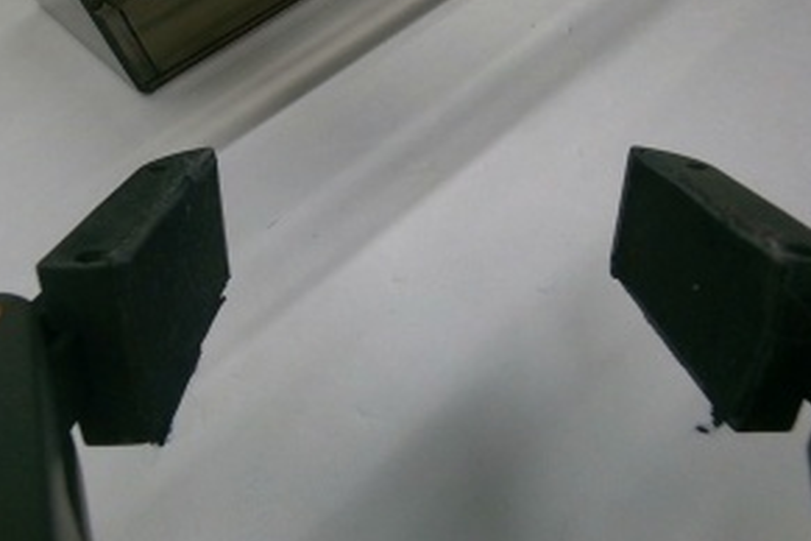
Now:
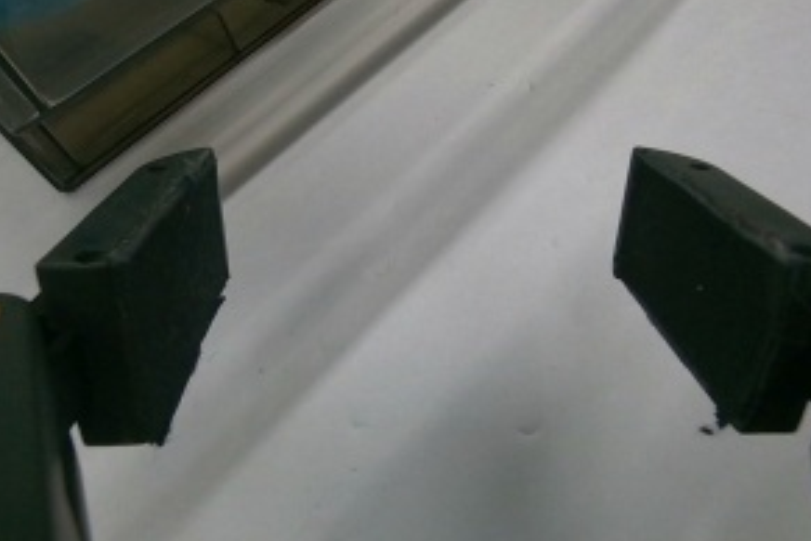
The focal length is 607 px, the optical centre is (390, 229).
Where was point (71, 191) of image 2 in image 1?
[149, 92]
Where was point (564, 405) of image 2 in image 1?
[575, 275]
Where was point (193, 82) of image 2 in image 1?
[263, 9]
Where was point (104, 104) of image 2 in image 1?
[186, 17]
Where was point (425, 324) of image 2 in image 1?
[459, 209]
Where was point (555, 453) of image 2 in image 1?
[564, 309]
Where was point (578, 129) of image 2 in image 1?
[609, 65]
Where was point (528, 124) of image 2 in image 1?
[564, 58]
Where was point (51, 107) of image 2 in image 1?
out of view
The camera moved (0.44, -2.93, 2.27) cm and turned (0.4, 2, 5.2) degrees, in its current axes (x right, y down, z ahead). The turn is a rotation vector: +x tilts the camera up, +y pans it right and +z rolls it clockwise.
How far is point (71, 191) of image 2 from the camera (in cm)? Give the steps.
Same point in image 1: (149, 92)
Lens distortion: small
Without the rotation = (149, 92) rotated by (-0.4, -2, -5.2) degrees = (113, 118)
Shift in y = 118 - 191 = -73 px
Pixels from centre = 118 - 229 = -111 px
Depth = (focal length * move down - pixels from centre * move ahead) / shift = (607 * (-2.93) - (-111) * 2.27) / (-73) = (-1778.51 - (-251.97)) / (-73) = -1526.54 / (-73) = 20.9 cm
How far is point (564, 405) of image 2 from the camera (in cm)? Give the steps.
Same point in image 1: (575, 275)
Lens distortion: small
Without the rotation = (575, 275) rotated by (-0.4, -2, -5.2) degrees = (556, 263)
Shift in y = 263 - 405 = -142 px
Pixels from centre = 263 - 229 = 34 px
Depth = (focal length * move down - pixels from centre * move ahead) / shift = (607 * (-2.93) - 34 * 2.27) / (-142) = (-1778.51 - 77.18) / (-142) = -1855.69 / (-142) = 13.1 cm
